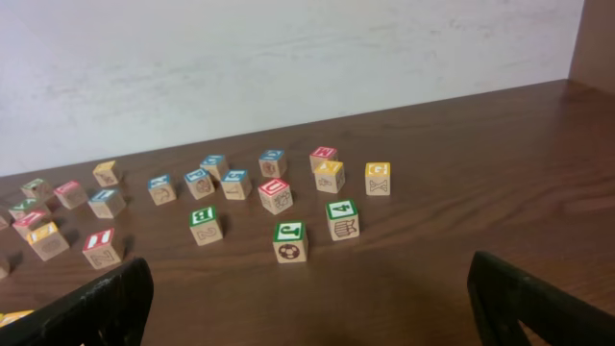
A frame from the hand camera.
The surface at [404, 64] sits 57.9 centimetres from the camera.
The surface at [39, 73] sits 54.2 centimetres from the camera.
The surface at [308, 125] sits 60.6 centimetres from the camera.
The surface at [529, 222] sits 31.0 centimetres from the camera.
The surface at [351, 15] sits 53.0 centimetres from the camera.
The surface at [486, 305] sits 8.5 centimetres from the camera.
